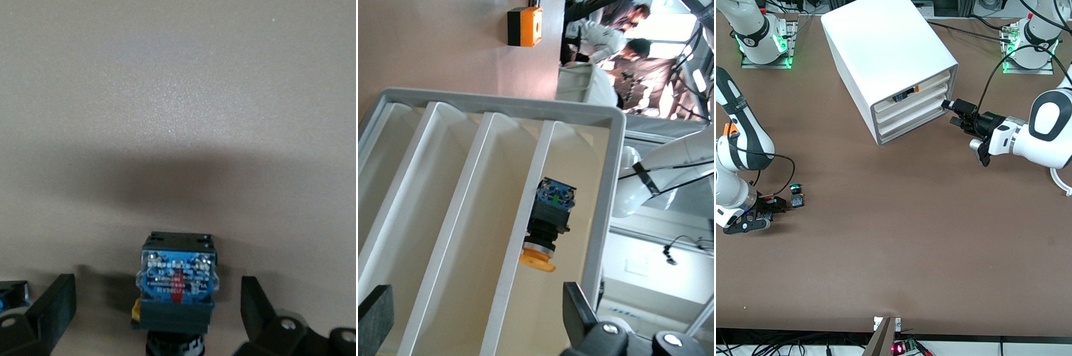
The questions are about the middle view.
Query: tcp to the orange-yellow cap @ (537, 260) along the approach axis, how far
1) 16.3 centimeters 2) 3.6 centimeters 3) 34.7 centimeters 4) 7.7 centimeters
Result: 4
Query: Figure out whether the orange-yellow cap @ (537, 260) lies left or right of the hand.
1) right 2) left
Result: 1
